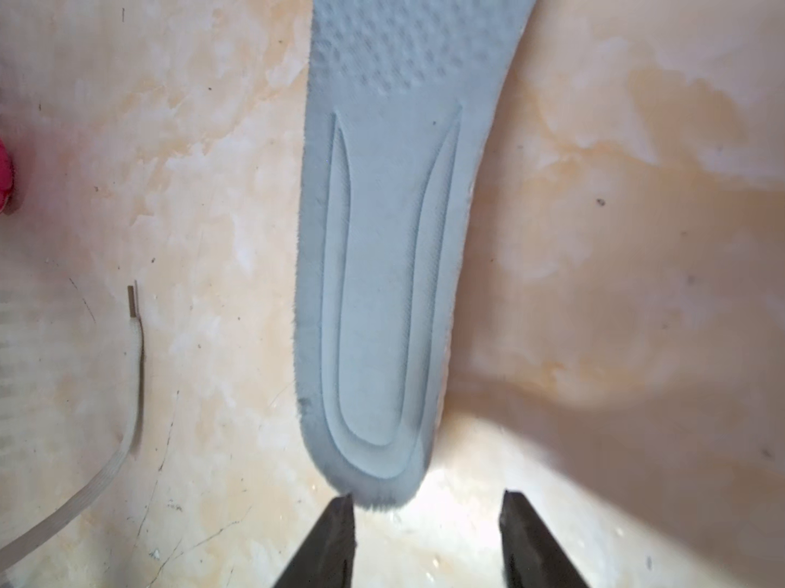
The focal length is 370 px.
Q: What's the approach-axis offset to the grey insole from the fingertips?
A: 12cm
B: 7cm
A: B
